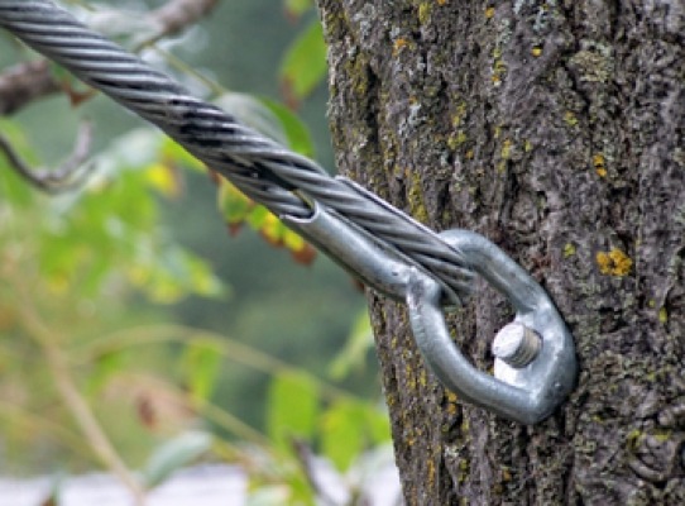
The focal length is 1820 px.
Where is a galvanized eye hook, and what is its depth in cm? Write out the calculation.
Location: (516, 344)
Edges: (440, 235), (554, 407)
Apparent size = √((554 − 440)² + (407 − 235)²) = 206 px
Physical size ≈ 8.1 cm
Distance = focal length × physical size ÷ apparent size = 1820 × 8.1 ÷ 206 = 71.6 cm
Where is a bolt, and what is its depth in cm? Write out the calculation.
Location: (516, 344)
Edges: (493, 343), (541, 345)
Apparent size = √((541 − 493)² + (345 − 343)²) = 48 px
Physical size ≈ 1.9 cm
Distance = focal length × physical size ÷ apparent size = 1820 × 1.9 ÷ 48 = 72.0 cm
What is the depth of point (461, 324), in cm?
76.9
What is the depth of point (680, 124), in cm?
71.1
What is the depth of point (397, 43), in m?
0.785
